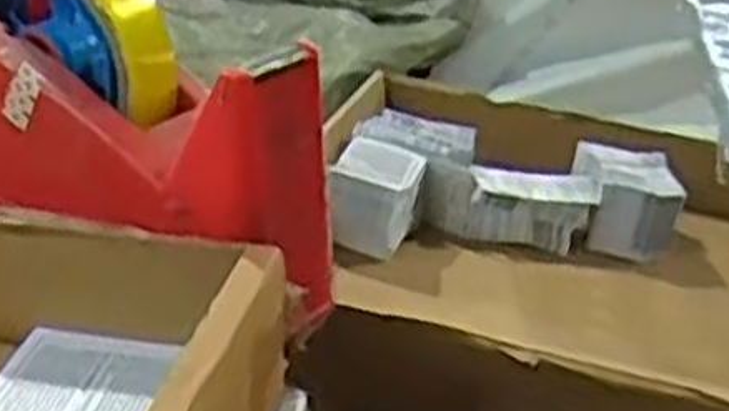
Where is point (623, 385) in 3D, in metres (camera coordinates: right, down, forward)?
(0.126, 0.088, 0.596)

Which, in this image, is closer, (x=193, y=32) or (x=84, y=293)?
(x=84, y=293)

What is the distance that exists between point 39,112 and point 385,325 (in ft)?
0.810

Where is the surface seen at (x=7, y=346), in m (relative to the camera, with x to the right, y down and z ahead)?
(-0.125, 0.050, 0.422)

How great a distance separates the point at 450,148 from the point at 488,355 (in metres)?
0.277

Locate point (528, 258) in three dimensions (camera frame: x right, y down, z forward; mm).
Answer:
(112, 36, 833)

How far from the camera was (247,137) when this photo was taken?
15.29 inches

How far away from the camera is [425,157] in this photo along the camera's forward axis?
2.763 ft

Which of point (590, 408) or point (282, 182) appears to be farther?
point (590, 408)

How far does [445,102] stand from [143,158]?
0.573 m

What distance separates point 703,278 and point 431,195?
0.193 m

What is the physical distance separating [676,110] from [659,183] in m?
0.424

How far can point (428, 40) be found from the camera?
135.4 centimetres

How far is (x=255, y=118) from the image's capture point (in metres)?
0.388

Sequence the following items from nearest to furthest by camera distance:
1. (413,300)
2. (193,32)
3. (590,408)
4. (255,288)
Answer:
1. (255,288)
2. (590,408)
3. (413,300)
4. (193,32)

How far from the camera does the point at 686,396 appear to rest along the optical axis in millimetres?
592

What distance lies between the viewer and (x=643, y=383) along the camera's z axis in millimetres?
596

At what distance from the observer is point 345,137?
2.877ft

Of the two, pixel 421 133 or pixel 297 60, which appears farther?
pixel 421 133

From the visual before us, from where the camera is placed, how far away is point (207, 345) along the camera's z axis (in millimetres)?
340

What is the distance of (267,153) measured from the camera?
1.294 ft

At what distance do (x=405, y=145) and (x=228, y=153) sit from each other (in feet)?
1.550

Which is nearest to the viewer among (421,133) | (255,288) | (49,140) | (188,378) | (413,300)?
(188,378)
